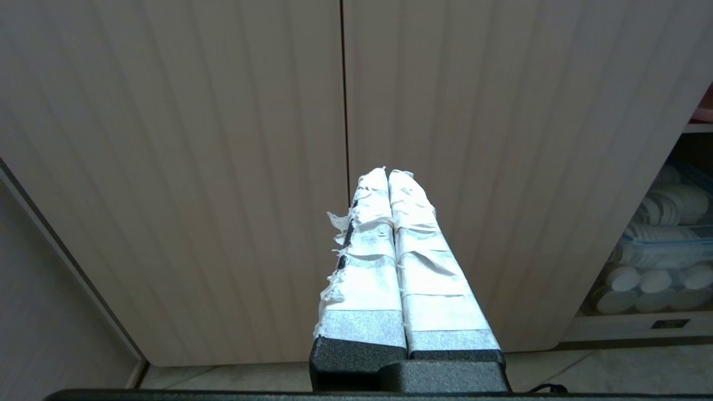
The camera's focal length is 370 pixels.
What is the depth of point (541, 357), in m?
0.79
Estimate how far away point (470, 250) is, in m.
0.55
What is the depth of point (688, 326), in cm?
74.7
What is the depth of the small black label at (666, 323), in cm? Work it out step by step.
Actual size ~ 6.4 cm
Endpoints: (653, 324), (686, 323)
Size in the image = sqrt((686 - 653)**2 + (324 - 323)**2) = 33 px
Distance from the camera = focal length * actual size / size in the image = 370 * 6.4 / 33 = 71.8 cm
